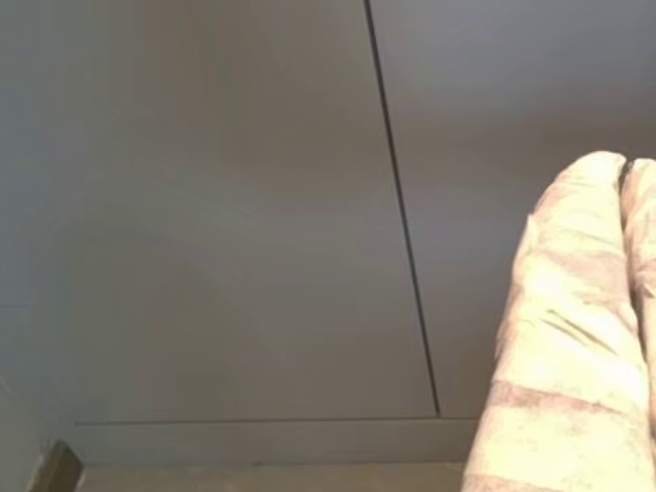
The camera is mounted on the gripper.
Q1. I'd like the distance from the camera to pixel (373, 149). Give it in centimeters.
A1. 85.6 cm

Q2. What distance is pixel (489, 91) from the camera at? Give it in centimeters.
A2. 78.6 cm

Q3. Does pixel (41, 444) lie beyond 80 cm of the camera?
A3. yes

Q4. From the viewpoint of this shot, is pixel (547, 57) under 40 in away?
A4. yes

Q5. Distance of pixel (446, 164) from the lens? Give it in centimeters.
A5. 85.9 cm

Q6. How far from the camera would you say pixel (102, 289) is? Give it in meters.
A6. 1.052 m

